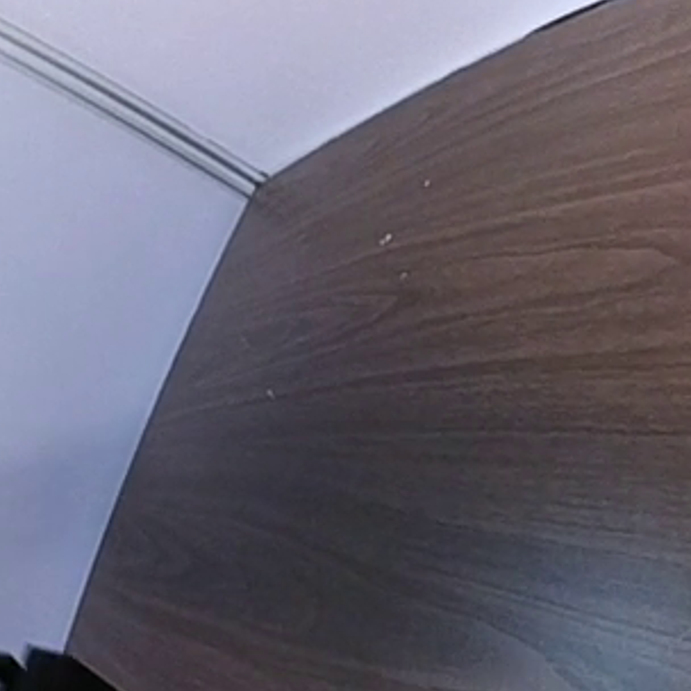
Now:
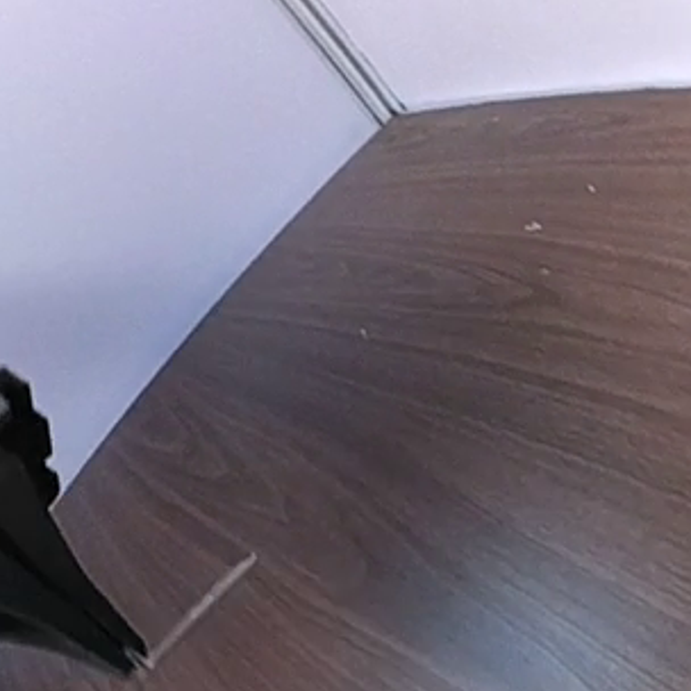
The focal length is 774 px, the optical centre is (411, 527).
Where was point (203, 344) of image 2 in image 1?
[147, 456]
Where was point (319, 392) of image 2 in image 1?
[246, 461]
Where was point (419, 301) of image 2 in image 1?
[308, 346]
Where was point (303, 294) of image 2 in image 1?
[216, 378]
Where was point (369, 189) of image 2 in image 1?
[249, 262]
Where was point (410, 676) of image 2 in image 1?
[373, 688]
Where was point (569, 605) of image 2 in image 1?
[488, 571]
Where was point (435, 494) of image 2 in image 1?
[356, 514]
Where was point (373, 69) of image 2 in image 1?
[224, 150]
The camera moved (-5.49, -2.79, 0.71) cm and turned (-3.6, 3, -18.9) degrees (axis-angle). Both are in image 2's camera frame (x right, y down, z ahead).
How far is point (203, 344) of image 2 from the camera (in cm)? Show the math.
In image 1: (147, 456)
Lens distortion: too large to triangulate
Depth by eye ≈ 69.7 cm
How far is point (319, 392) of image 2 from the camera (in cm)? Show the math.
In image 1: (246, 461)
Lens distortion: small
Corrected for the turn = (246, 461) rotated by (3.6, -3, 18.9) degrees = (241, 354)
Shift in x = 241 - 319 = -78 px
Pixels from centre = 241 - 411 = -170 px
Depth = (focal length × move right - pixels from centre × move ahead) / shift = (774 × (-5.49) - (-170) × 0.71) / (-78) = (-4249.26 - (-120.7)) / (-78) = -4128.56 / (-78) = 52.9 cm
